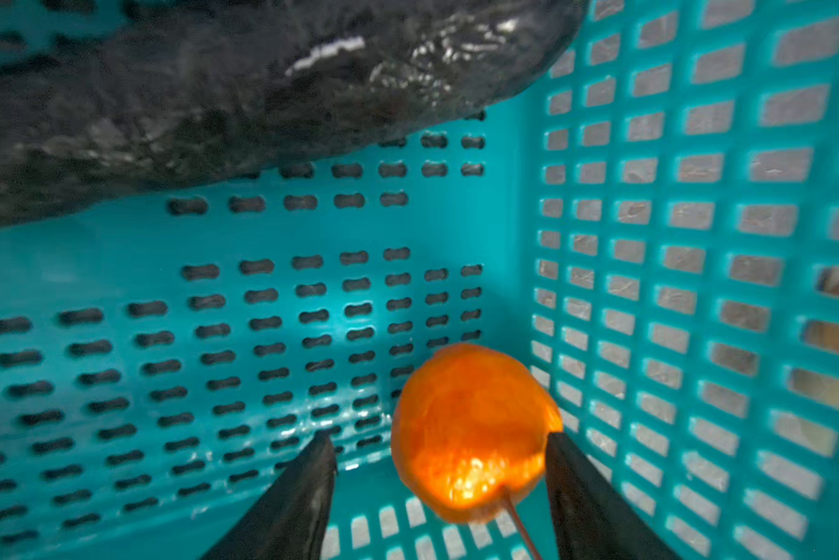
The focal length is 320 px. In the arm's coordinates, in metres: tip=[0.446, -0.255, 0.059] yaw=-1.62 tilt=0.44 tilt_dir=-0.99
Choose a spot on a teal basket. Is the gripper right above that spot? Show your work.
Teal basket: pixel (707, 243)
Spot straight below the gripper: (431, 457)
Error right in the image ~ 0.060 m
Error up in the image ~ 0.060 m
Image right, in the arm's axes = (cos(yaw), sin(yaw)) = (cos(-1.62), sin(-1.62)) = (-0.049, -0.999)
Image up, in the arm's axes = (-sin(yaw), cos(yaw)) = (0.999, -0.049)
Move = error right * image right + error up * image up = 0.060 * (-0.049, -0.999) + 0.060 * (0.999, -0.049) = (0.057, -0.063) m
Target = tip + move = (0.446, -0.255) + (0.057, -0.063) = (0.503, -0.318) m
Length of the move = sqrt(0.057**2 + (-0.063)**2) = 0.085 m
Lined up (within 0.02 m)? 0.085 >= 0.02, so no
